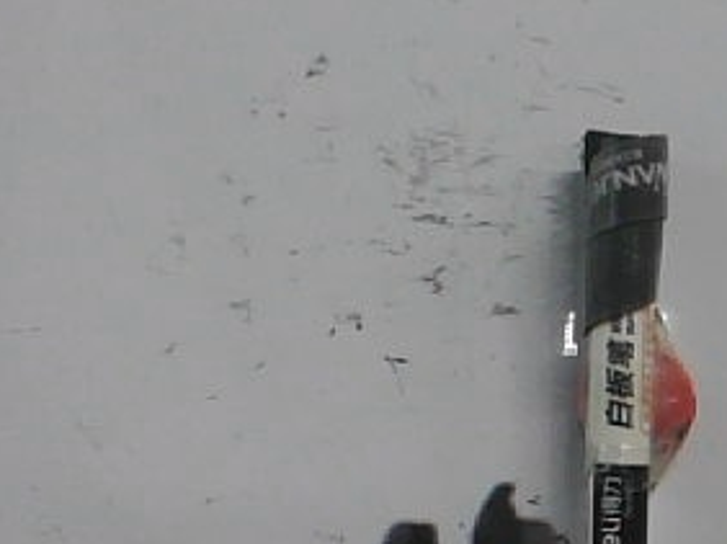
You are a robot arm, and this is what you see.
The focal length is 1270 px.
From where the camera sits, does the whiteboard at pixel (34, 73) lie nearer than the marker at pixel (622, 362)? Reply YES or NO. NO
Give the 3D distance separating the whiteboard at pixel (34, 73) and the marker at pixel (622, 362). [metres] 0.170
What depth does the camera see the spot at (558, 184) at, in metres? 0.327
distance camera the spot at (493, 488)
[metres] 0.316
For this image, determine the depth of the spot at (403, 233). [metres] 0.329
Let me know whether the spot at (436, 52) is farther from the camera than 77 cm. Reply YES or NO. NO
